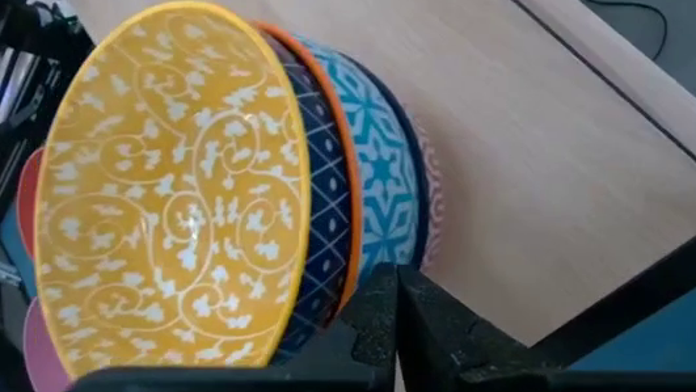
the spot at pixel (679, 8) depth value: 92 cm.
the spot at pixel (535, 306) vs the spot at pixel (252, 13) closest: The spot at pixel (535, 306).
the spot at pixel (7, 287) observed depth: 73 cm.
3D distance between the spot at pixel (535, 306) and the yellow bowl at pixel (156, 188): 16 cm.
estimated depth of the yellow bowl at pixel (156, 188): 18 cm.
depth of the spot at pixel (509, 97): 18 cm.
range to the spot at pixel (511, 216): 17 cm.
